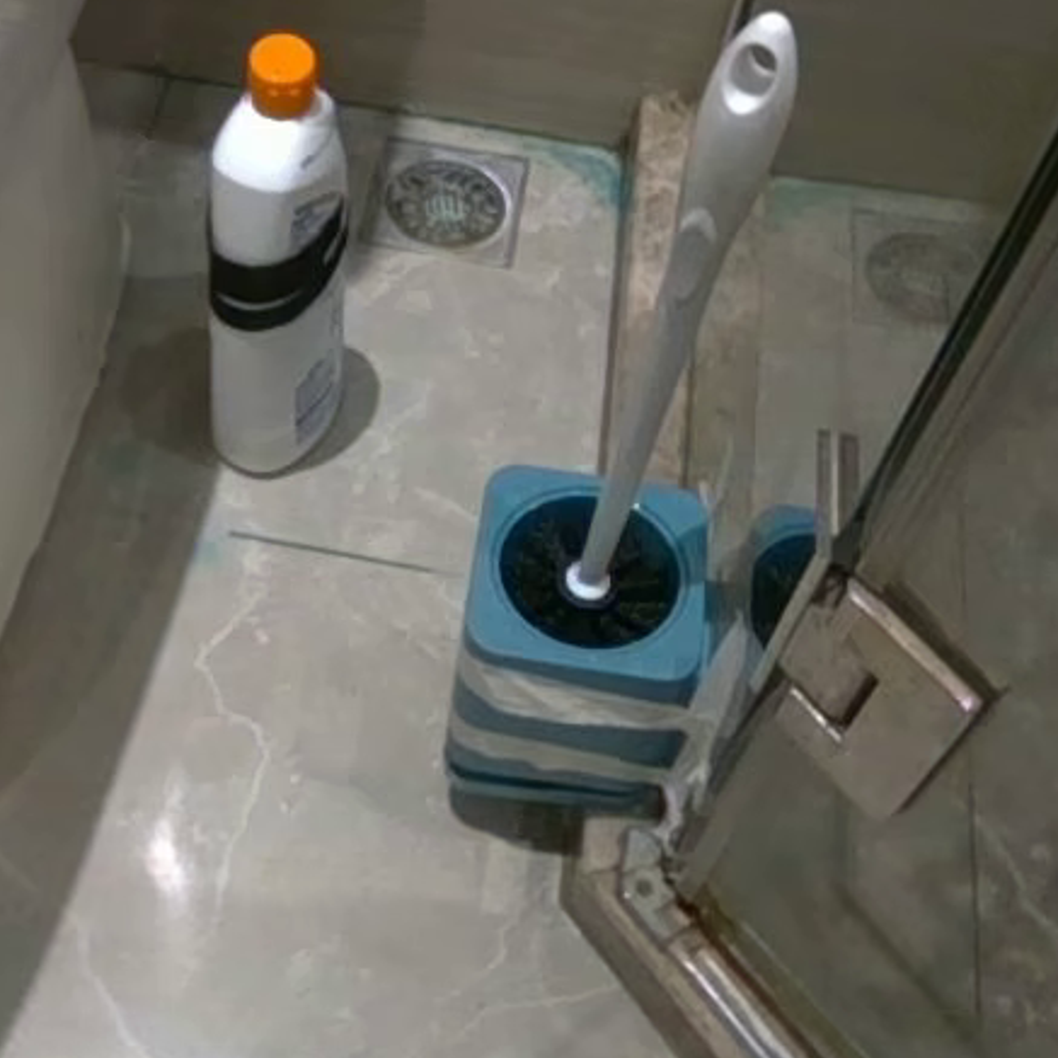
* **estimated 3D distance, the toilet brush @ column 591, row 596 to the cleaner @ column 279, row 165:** 244 mm.
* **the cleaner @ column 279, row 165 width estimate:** 71 mm.
